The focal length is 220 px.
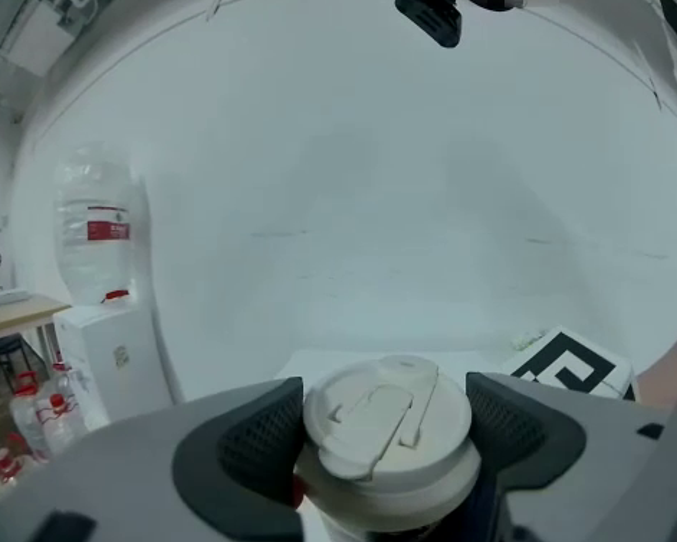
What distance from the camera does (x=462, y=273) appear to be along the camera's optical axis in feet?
1.642

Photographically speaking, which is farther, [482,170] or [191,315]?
[191,315]

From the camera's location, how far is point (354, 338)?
0.571m

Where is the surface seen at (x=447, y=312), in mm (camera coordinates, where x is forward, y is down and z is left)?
(511, 110, -282)

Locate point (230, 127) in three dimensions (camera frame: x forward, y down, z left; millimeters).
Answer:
(592, -441, 350)

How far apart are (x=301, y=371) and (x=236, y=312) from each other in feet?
0.919

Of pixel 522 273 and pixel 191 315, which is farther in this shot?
pixel 191 315

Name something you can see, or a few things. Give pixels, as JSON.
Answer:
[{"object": "lid", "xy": [387, 414]}]

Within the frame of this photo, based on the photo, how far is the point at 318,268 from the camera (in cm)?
57.6

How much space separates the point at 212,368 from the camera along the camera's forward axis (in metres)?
0.669

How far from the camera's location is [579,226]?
404 mm

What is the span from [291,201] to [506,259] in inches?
23.82

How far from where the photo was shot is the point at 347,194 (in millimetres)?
548

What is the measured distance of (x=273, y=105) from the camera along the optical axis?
0.564 meters

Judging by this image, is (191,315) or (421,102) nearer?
(421,102)

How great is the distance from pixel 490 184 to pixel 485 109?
0.240 meters

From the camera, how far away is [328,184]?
0.555 metres

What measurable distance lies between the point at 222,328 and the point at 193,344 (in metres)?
0.150
